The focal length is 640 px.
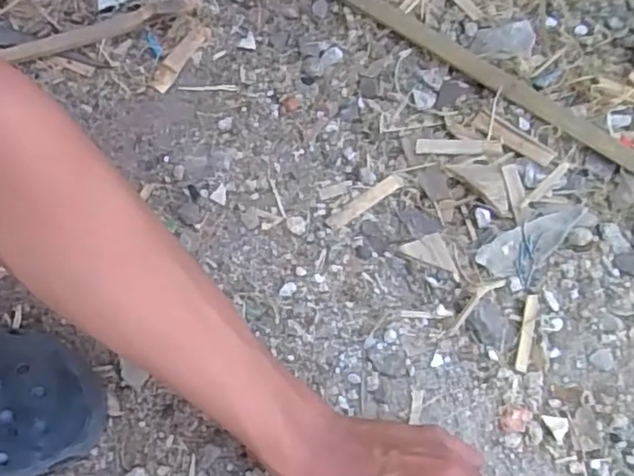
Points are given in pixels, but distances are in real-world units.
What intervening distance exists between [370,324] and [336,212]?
99 millimetres

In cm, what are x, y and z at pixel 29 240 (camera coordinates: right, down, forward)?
(-13.6, 0.1, 30.2)

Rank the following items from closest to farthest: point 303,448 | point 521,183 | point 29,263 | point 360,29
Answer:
point 29,263, point 303,448, point 521,183, point 360,29

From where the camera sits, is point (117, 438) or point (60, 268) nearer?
point (60, 268)

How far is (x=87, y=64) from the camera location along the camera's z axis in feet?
1.890

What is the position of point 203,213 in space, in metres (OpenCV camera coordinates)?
(-0.093, -0.020, 0.523)

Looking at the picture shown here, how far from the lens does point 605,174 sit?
540 mm

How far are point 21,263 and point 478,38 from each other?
44.6 cm

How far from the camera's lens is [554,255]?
20.24 inches

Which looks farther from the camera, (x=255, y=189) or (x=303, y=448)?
(x=255, y=189)

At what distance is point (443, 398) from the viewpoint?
0.470 meters

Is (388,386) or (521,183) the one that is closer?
(388,386)

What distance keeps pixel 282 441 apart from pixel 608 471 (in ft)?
0.777

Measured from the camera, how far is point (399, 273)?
0.518 m

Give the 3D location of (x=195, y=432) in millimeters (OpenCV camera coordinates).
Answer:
(-88, 142, 464)

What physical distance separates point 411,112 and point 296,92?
10.6 cm

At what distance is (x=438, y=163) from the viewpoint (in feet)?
1.798

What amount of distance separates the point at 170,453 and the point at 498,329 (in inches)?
10.22

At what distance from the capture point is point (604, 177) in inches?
21.27

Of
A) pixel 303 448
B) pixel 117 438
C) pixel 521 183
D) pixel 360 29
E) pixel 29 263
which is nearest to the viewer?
pixel 29 263

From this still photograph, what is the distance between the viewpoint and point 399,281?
1.695 ft

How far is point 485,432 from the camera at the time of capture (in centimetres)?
46.3

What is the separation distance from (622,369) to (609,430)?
0.172ft
